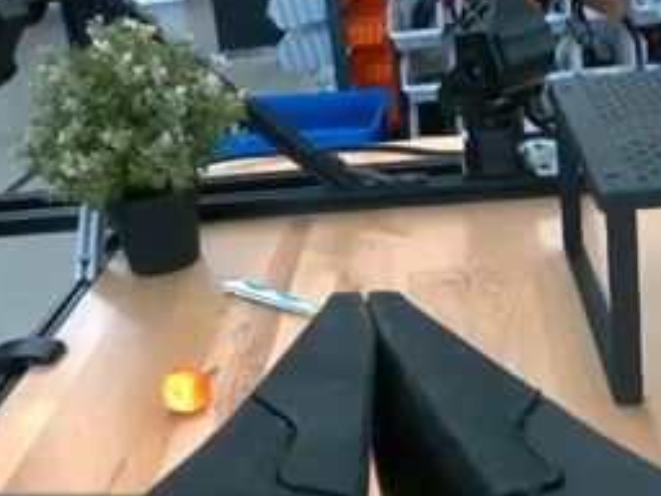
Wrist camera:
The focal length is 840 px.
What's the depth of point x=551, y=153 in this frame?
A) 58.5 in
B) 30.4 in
B) 30.4 in
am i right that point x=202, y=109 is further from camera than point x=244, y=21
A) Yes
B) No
B) No
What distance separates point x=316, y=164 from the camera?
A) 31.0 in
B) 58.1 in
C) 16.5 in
A) 31.0 in
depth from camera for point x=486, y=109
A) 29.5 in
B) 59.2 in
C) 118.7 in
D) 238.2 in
A) 29.5 in
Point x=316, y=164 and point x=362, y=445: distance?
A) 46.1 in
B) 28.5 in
B) 28.5 in
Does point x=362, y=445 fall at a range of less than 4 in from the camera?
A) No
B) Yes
B) Yes
